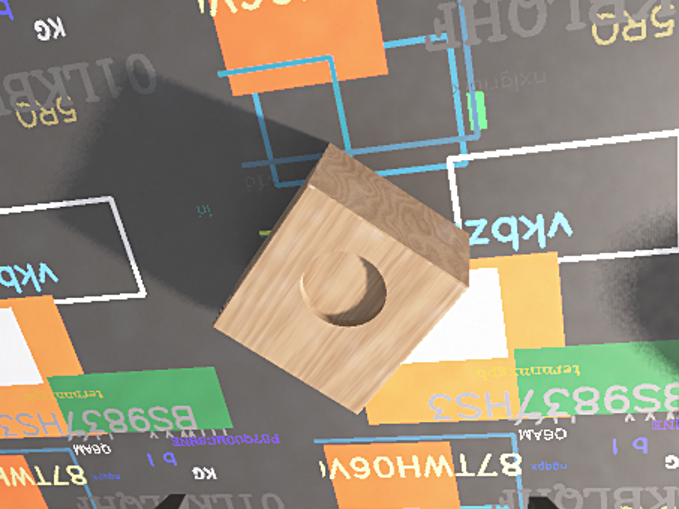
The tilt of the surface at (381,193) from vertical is 0°.
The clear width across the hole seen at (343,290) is 1.0 in.
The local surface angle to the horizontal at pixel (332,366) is 0°.
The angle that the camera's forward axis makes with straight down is 30°.
